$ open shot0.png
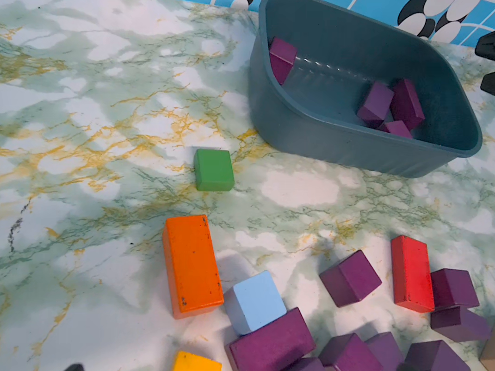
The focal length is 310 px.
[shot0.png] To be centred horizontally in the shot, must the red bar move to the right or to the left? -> left
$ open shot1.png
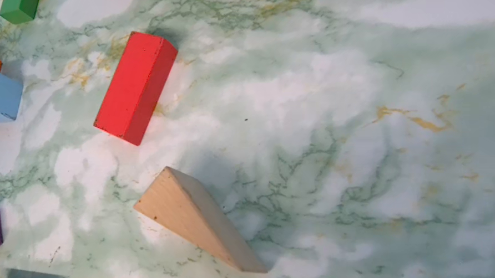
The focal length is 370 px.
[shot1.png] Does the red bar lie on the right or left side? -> left
